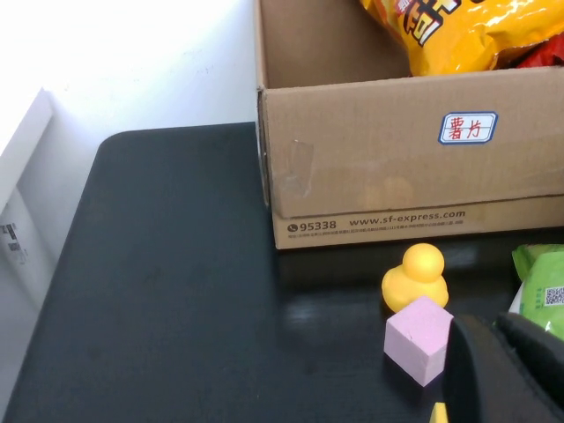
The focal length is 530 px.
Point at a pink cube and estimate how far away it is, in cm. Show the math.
Position in the image: (419, 339)
Endpoints: (397, 365), (445, 311)
Apparent span = sqrt((445 - 397)^2 + (365 - 311)^2) = 72 px
True span ≈ 4.8 cm
Depth = focal length * true span / apparent span = 530 * 4.8 / 72 = 35.3 cm
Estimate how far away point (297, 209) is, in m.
0.41
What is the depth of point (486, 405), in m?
0.08
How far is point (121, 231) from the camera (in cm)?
47.8
